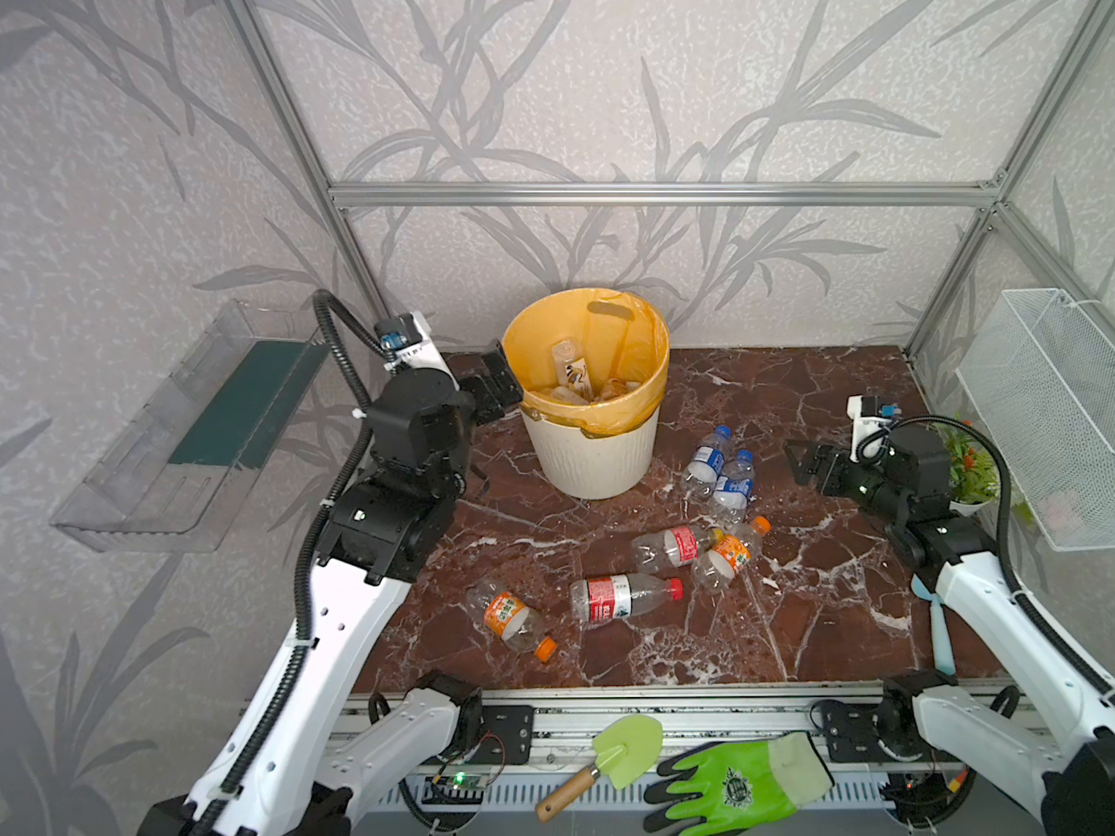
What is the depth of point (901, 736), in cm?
68.4
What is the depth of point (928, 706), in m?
0.62
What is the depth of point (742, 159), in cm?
93.6
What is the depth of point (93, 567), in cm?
56.9
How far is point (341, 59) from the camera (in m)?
0.81
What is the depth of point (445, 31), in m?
0.79
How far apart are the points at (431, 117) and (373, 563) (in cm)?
75.2
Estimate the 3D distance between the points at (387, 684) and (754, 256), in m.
0.98
